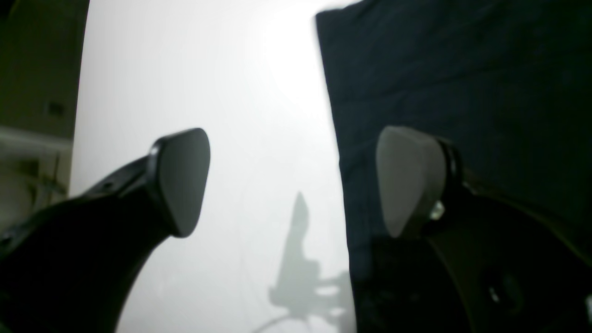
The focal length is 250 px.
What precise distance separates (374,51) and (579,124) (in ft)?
0.503

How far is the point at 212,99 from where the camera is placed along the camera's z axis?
0.316 m

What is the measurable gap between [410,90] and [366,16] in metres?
0.087

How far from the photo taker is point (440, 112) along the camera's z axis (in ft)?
0.644

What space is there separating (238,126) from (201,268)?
0.553 feet

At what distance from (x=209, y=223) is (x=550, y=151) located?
1.016 ft

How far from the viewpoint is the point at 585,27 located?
0.530 feet

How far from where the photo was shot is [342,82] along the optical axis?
237 mm

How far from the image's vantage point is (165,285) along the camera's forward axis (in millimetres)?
313

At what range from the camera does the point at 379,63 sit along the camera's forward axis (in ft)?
0.729

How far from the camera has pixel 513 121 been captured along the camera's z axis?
0.175 m

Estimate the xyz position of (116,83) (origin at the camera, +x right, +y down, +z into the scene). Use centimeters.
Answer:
(-31.8, -14.7, 43.0)

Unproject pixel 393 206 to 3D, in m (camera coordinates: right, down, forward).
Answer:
(0.030, 0.012, 0.081)

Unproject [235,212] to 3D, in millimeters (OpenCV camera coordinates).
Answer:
(-72, 48, 277)

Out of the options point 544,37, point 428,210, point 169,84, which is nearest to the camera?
point 428,210

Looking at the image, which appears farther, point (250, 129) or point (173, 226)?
point (250, 129)

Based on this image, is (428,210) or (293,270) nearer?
(428,210)

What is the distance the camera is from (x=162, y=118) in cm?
35.9

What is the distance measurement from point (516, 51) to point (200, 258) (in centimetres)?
34.9

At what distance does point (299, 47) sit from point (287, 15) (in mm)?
45

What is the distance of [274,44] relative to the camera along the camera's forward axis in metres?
0.281

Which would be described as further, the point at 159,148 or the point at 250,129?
the point at 250,129

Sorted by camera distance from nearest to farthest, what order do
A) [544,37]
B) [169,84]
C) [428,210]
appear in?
[428,210], [544,37], [169,84]
